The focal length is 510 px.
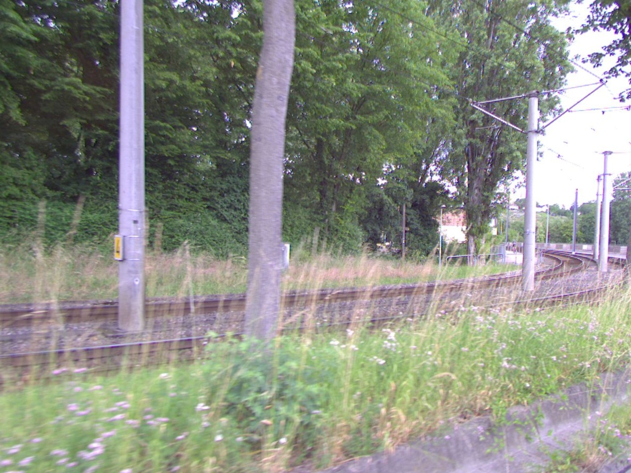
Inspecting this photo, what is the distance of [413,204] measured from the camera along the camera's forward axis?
3786cm

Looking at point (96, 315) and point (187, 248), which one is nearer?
point (96, 315)

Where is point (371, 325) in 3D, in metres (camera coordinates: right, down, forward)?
(1.11, 1.67, 9.97)

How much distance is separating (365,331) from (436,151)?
33823 mm

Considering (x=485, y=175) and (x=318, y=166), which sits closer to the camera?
(x=318, y=166)

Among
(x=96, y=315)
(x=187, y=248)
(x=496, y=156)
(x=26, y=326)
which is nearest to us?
(x=26, y=326)

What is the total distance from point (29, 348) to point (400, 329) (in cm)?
543

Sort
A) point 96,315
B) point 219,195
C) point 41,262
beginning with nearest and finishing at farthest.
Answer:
point 96,315
point 41,262
point 219,195

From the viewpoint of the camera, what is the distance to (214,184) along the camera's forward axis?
19049mm

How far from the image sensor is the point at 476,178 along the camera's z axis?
110ft

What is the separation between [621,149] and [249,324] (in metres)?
26.5

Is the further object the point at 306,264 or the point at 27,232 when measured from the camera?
the point at 306,264

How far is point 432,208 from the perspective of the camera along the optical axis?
3974cm

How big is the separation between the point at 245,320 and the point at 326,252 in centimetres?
1426

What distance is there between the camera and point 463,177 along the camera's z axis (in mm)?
32788

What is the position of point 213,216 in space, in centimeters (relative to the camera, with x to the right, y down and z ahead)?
(-376, -72, 1936)

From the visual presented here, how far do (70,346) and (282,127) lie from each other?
481cm

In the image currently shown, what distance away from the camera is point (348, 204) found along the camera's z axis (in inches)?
951

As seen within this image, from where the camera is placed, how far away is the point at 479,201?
33844 millimetres

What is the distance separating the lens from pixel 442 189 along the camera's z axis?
119ft

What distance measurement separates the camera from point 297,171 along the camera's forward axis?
25.8 meters

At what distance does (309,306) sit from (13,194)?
9584mm

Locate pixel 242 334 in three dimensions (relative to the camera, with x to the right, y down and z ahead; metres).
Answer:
(-1.17, 1.52, 8.34)
